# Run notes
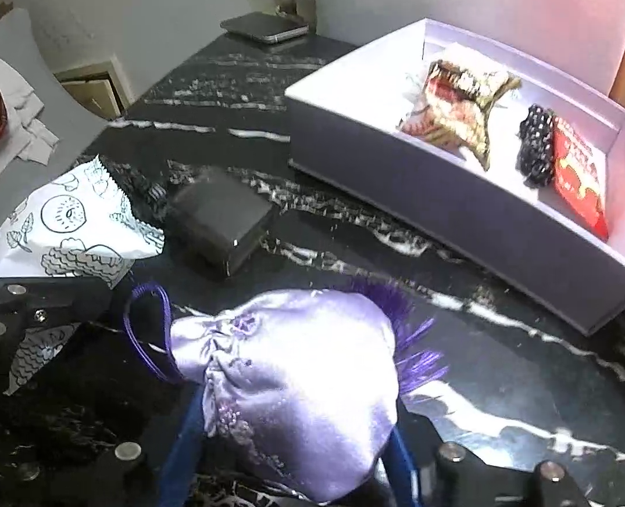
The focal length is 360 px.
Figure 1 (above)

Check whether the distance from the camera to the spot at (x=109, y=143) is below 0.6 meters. yep
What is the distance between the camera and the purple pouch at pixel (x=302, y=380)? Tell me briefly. Maybe 0.082 meters.
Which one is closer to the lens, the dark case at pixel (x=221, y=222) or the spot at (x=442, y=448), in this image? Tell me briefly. The spot at (x=442, y=448) is closest.
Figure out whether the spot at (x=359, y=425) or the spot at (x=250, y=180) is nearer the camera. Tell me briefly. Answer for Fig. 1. The spot at (x=359, y=425), by the look of it.
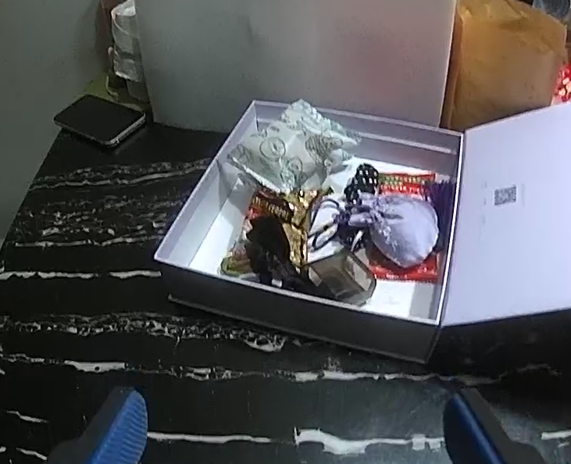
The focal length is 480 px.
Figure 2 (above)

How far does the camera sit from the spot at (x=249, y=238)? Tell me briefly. It's about 0.386 meters away.
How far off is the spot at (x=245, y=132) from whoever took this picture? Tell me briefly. About 0.495 meters.
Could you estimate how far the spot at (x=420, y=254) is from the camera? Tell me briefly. Its depth is about 0.386 meters.
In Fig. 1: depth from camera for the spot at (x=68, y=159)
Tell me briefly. Approximately 0.717 meters.
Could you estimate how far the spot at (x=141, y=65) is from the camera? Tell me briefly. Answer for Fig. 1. It's 0.726 meters away.
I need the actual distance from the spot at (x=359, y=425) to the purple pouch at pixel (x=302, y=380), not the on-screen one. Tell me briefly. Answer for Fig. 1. Roughly 0.019 meters.
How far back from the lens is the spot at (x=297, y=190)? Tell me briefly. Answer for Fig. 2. Close to 0.402 meters.
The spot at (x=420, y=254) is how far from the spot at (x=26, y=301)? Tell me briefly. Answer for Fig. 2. Best guess: 0.373 meters.
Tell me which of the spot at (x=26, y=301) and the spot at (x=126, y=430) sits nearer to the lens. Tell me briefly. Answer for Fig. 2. The spot at (x=126, y=430) is closer.
